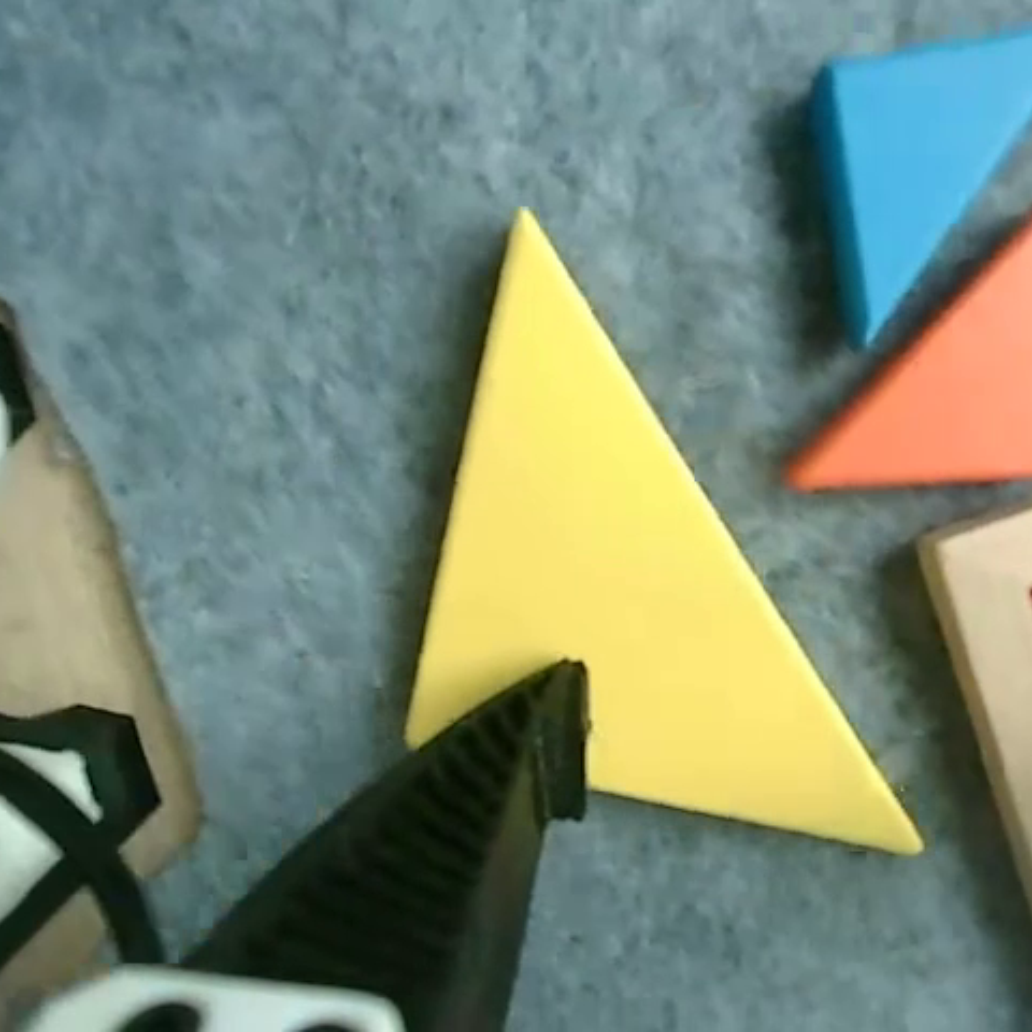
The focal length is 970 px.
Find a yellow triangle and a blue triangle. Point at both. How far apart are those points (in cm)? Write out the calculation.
Yellow triangle: at (603, 626), depth: about 12.2 cm
Blue triangle: at (916, 140), depth: about 11.0 cm
Offset in the image plane: about 6.7 cm
Depth offset = 12.2 - 11.0 = 1.2 cm
Total distance = sqrt(offset in the image plane^2 + depth offset^2) = sqrt(6.7^2 + 1.2^2) = 6.8 cm
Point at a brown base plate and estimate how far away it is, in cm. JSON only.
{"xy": [35, 643], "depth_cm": 12.2}
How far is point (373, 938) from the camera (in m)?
0.08
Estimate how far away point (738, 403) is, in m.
0.12
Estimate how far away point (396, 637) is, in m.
0.12
